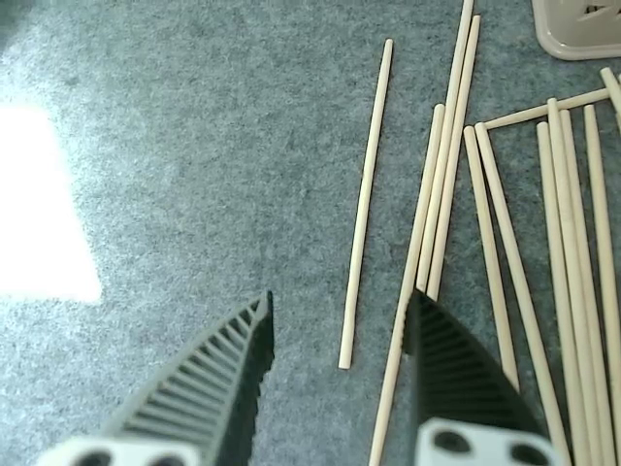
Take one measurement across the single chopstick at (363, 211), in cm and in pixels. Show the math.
Actual size: about 19.3 cm
Opposite edges: (343, 368), (386, 40)
Apparent size = sqrt((386 - 343)^2 + (368 - 40)^2) = 331 px
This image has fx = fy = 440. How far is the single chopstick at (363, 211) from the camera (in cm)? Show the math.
Depth = focal length * actual size / apparent size = 440 * 19.3 / 331 = 25.7 cm
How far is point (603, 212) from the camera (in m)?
0.22
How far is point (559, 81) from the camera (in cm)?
24.5
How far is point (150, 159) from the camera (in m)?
0.28
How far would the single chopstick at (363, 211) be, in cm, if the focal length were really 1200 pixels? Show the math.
Depth = focal length * actual size / apparent size = 1200 * 19.3 / 331 = 70.0 cm
